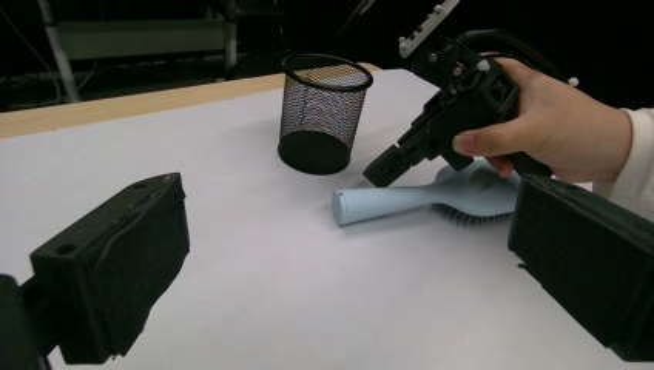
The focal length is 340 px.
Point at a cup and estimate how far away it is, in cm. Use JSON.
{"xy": [313, 88], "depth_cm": 29.5}
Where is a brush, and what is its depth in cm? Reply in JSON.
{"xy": [471, 195], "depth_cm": 30.4}
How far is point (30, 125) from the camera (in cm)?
36.2
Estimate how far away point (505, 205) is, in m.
0.31
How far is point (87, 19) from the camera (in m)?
1.49
